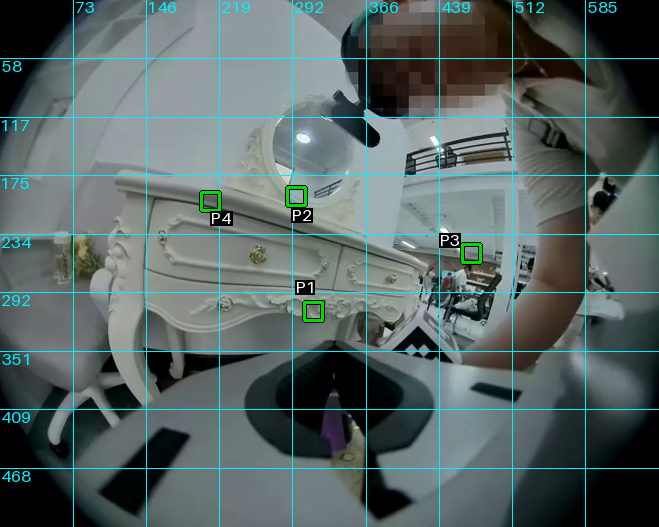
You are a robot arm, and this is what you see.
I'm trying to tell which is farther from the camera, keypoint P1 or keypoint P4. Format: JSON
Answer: {"value": "keypoint P1"}
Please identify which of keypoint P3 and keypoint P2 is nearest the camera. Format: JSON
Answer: {"value": "keypoint P2"}
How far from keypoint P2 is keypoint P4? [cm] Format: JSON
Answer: {"value_cm": 53}
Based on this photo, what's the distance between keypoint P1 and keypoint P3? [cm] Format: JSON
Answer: {"value_cm": 625}
